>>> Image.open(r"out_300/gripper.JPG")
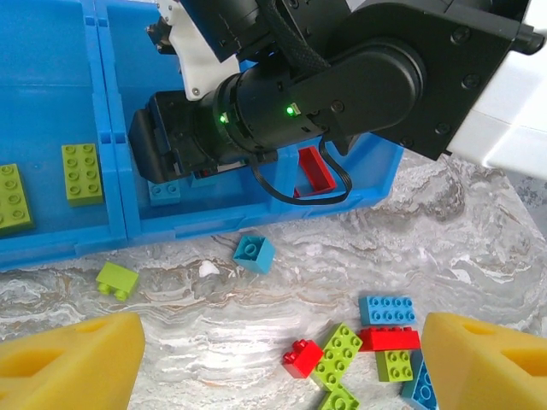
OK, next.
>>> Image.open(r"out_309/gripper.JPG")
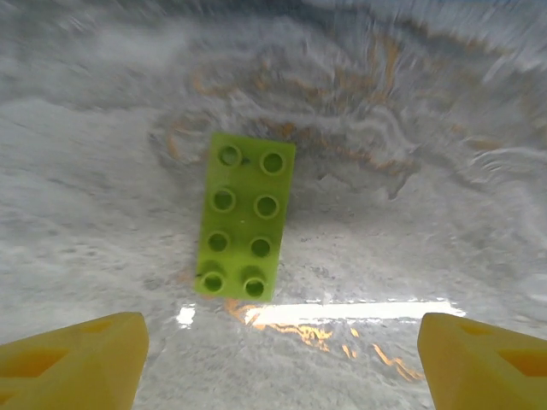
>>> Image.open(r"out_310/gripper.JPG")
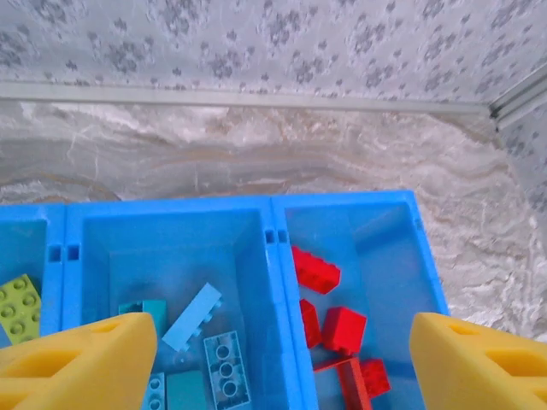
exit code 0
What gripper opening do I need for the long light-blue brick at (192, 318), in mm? ~19 millimetres
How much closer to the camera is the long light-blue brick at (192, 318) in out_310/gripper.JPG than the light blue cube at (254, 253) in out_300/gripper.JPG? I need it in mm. 63 millimetres
